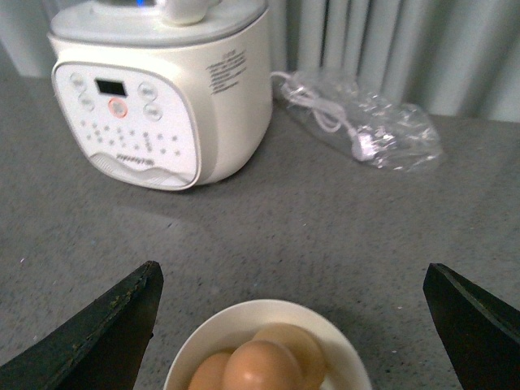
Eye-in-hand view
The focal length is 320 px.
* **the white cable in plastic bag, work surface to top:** 6 centimeters
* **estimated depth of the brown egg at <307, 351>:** 20 centimeters
